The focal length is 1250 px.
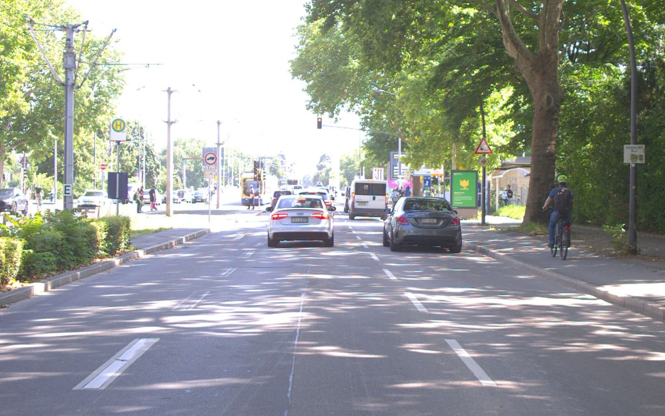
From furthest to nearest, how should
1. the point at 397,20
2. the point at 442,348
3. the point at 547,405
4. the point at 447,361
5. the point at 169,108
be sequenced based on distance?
1. the point at 169,108
2. the point at 397,20
3. the point at 442,348
4. the point at 447,361
5. the point at 547,405

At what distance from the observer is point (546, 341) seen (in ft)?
43.7

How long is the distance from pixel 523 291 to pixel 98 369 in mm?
10829

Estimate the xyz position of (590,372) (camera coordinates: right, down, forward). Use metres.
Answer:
(2.28, 1.44, 11.02)

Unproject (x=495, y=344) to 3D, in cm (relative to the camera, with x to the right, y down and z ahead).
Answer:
(169, 140, 1288)

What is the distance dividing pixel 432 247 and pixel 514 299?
525 inches

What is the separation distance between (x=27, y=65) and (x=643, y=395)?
57616 millimetres

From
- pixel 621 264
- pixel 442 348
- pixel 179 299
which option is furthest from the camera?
pixel 621 264

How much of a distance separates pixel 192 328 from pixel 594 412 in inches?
241

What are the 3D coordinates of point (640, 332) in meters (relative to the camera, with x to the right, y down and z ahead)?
(3.61, 1.44, 14.66)

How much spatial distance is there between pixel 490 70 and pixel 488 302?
37417 mm

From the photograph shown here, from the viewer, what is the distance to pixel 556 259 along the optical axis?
91.9ft

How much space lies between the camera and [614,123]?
43.0 metres

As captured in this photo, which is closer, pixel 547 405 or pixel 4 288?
pixel 547 405

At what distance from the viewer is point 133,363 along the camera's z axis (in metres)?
11.1

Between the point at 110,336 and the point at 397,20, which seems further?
the point at 397,20

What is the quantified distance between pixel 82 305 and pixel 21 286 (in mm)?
2246

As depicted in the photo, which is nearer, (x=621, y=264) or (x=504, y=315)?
(x=504, y=315)

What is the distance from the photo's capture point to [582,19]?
144 feet

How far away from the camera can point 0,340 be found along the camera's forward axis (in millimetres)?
13137

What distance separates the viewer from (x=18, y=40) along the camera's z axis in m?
63.6

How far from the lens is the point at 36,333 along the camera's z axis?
13852 millimetres

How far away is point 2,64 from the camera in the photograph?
210 feet
